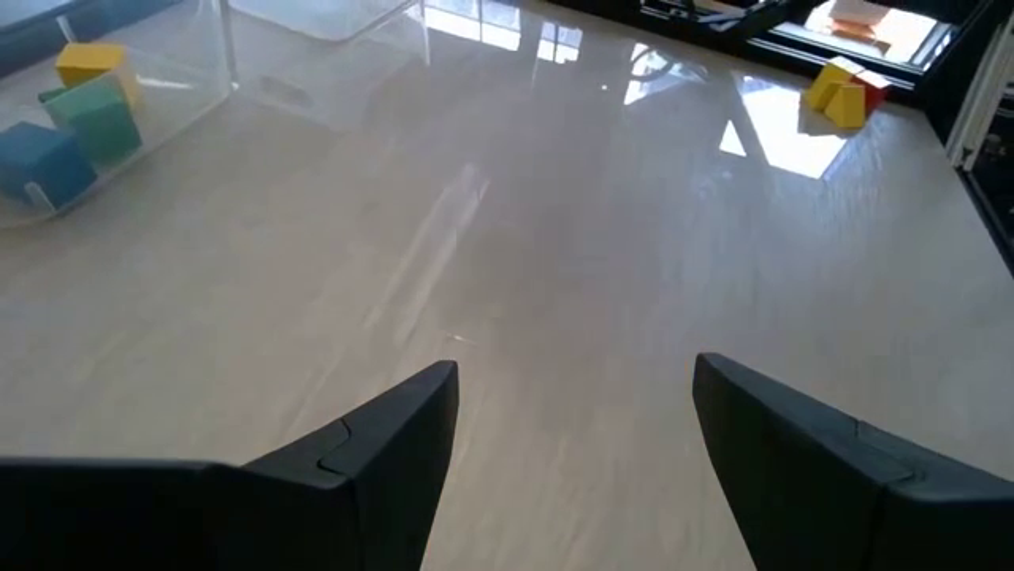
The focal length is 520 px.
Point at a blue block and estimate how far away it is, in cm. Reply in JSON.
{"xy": [48, 173], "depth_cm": 26.1}
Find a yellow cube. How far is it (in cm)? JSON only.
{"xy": [86, 61], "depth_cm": 30.4}
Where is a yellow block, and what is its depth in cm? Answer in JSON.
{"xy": [843, 68], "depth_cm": 49.6}
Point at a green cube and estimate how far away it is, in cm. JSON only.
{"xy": [89, 111], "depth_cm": 28.0}
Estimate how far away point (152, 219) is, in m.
0.28
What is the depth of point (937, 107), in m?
0.54
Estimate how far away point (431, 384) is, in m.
0.09
